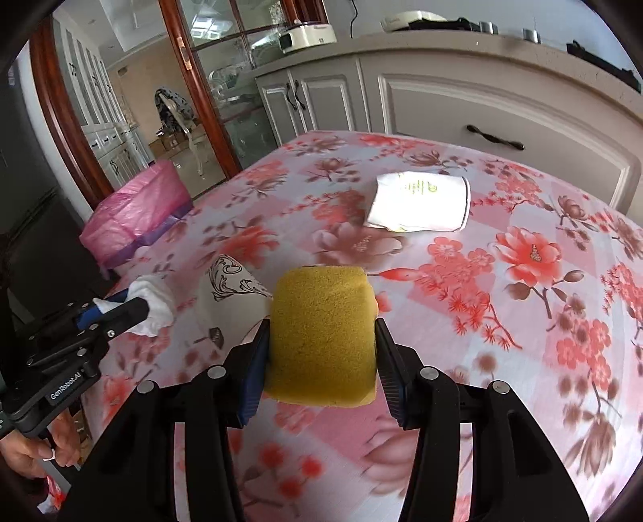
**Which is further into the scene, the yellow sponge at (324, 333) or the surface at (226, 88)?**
the surface at (226, 88)

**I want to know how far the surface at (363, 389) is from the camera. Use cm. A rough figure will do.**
9 cm

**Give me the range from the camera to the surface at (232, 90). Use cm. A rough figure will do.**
106 cm

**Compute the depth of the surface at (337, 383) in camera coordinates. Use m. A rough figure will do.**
0.09 m

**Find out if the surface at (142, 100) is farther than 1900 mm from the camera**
yes

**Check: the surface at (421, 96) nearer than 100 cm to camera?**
yes

